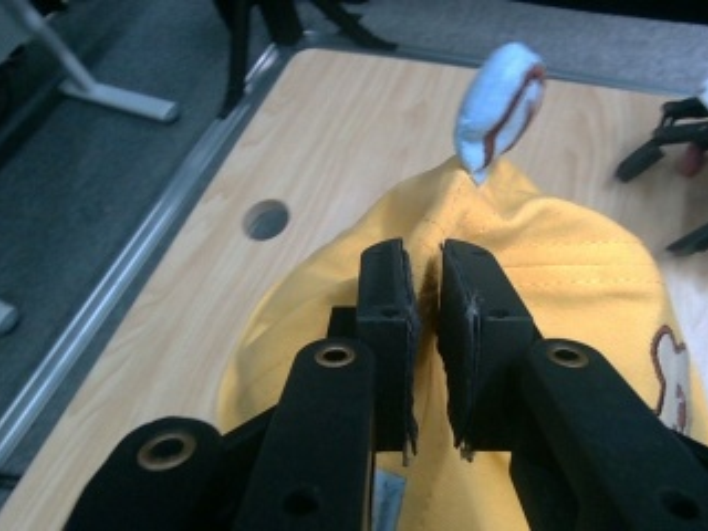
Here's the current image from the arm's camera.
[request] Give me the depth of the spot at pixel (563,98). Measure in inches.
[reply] I'd say 19.3 inches.
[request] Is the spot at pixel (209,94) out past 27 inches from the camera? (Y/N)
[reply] Y
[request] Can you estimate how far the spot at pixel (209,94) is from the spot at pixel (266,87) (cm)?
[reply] Roughly 20.0 centimetres in a straight line.
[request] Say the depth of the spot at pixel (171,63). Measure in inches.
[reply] Its depth is about 65.8 inches.
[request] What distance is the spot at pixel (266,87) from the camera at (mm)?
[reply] Somewhere near 1501 millimetres.
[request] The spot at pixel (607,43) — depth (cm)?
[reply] Roughly 125.4 centimetres from the viewpoint.
